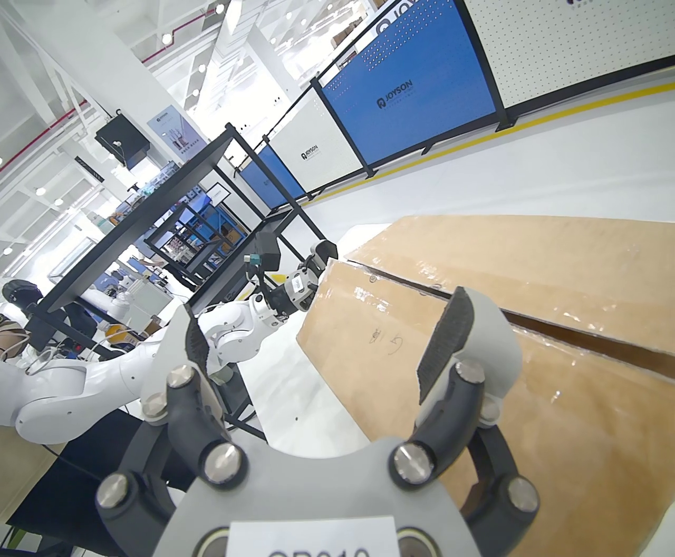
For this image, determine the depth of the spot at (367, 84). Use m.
Approximately 2.137 m.
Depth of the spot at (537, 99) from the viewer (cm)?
Approximately 162.3 cm.
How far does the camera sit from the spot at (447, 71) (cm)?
Approximately 176.5 cm.
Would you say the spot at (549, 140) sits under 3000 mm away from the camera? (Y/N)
Y.
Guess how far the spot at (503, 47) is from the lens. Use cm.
Approximately 149.3 cm.
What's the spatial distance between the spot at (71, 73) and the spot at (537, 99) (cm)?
Approximately 475.4 cm.
